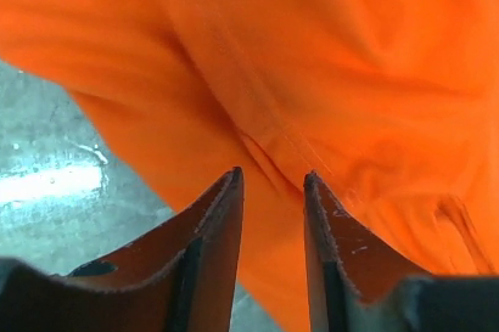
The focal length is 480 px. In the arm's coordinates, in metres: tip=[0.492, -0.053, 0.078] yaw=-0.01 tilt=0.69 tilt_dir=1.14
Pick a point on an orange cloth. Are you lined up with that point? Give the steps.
Orange cloth: pixel (284, 5)
Going straight down, the gripper lands at: (235, 135)
Offset right in the image ≈ 0.021 m
Offset up in the image ≈ 0.053 m
Image right, in the arm's axes = (cos(yaw), sin(yaw)) = (cos(-0.01), sin(-0.01)) = (1.000, -0.010)
Image up, in the arm's axes = (-sin(yaw), cos(yaw)) = (0.010, 1.000)
Move = offset right × image right + offset up × image up = 0.021 × (1.000, -0.010) + 0.053 × (0.010, 1.000) = (0.022, 0.053) m
New position = tip + move = (0.492, -0.053) + (0.022, 0.053) = (0.514, 0.000) m
Length of the move = √(0.022² + 0.053²) = 0.057 m
Lined up (within 0.02 m)? 0.057 ≥ 0.02, so no
